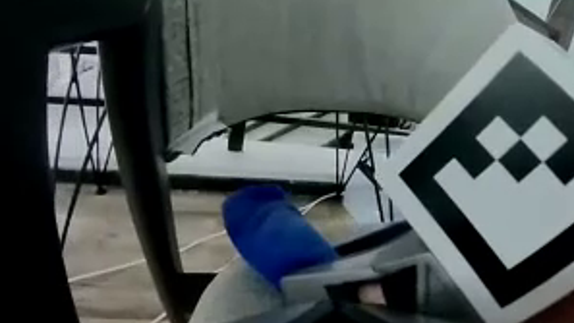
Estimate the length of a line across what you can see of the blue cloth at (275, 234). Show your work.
Physical size ≈ 5.0 cm
Endpoints: (245, 261), (299, 214)
Apparent size = √((299 − 245)² + (261 − 214)²) = 72 px
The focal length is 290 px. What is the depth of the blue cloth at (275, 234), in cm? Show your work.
Distance from the camera = focal length × physical size ÷ apparent size = 290 × 5.0 ÷ 72 = 20.1 cm
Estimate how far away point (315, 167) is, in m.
1.145
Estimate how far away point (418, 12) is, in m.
0.316
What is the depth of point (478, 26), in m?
0.334
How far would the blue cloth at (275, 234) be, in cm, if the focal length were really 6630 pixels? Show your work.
Distance from the camera = focal length × physical size ÷ apparent size = 6630 × 5.0 ÷ 72 = 460.4 cm
